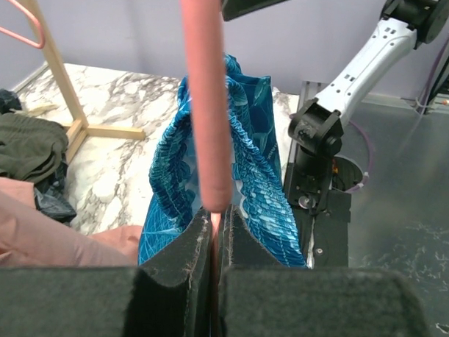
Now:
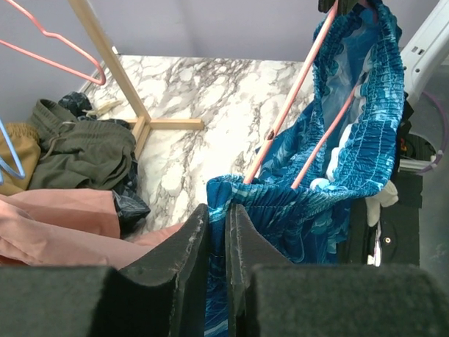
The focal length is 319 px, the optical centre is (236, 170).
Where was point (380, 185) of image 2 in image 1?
moved
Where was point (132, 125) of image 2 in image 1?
[67, 128]
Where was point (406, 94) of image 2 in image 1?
[339, 112]
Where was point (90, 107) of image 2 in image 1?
[19, 108]
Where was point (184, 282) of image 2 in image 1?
on the gripper
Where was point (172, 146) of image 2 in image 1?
[108, 154]
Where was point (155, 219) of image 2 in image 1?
[81, 226]
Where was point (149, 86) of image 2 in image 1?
[90, 94]
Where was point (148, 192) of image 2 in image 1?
[76, 197]
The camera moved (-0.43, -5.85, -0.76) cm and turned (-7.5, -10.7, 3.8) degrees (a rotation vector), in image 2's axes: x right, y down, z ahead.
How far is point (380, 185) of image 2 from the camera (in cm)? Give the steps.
In image 1: it moved, so can't triangulate
Depth ≈ 22.0 cm
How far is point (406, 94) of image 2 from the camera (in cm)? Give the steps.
In image 1: (339, 112)
Lens distortion: small
Corrected for the turn = (339, 112) rotated by (7.5, 10.7, -3.8) degrees = (409, 51)
Disparity in y = 51 - 94 = -43 px
Pixels from centre = 51 - 170 = -119 px
Depth = (focal length × move down - pixels from centre × move ahead) / disparity = (319 × (-5.85) - (-119) × (-0.76)) / (-43) = (-1866.15 - 90.44) / (-43) = -1956.59 / (-43) = 45.5 cm
